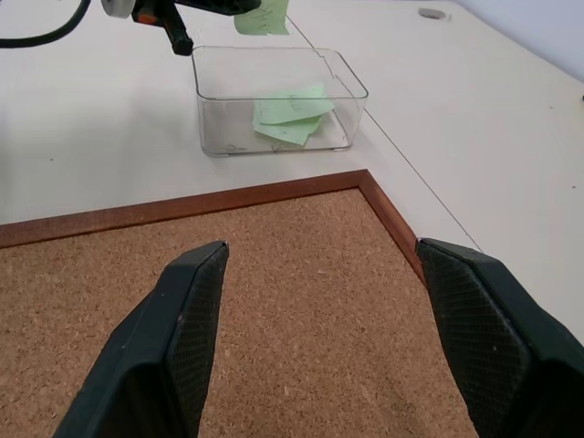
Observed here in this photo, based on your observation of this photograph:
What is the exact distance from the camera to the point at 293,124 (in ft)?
1.084

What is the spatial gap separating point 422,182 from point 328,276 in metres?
0.146

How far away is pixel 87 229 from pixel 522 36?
0.728 m

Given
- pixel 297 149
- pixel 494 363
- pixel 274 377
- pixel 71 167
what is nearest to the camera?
pixel 494 363

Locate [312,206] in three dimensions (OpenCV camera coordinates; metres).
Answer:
(0.018, -0.010, 0.268)

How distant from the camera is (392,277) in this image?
0.233 m

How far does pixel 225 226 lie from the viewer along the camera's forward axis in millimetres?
245

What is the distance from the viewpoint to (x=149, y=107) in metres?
0.341

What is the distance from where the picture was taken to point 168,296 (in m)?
0.068

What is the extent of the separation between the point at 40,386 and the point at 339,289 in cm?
16.2

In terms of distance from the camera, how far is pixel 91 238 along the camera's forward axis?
22.5cm

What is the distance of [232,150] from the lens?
0.311 meters

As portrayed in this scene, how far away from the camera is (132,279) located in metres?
0.208

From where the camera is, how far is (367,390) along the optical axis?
183mm

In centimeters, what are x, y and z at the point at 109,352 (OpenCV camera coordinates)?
(-3.0, 2.2, 5.9)

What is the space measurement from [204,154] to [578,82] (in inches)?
22.09

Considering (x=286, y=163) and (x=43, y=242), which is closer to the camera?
(x=43, y=242)

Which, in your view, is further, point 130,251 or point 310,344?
point 130,251

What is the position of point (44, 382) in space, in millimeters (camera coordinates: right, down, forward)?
(-114, 76, 165)

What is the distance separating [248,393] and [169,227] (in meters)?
0.119

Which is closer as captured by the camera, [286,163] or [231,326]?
[231,326]

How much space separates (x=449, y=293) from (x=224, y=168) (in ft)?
0.777

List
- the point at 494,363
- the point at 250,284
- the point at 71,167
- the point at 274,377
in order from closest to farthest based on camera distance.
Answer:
the point at 494,363, the point at 274,377, the point at 250,284, the point at 71,167
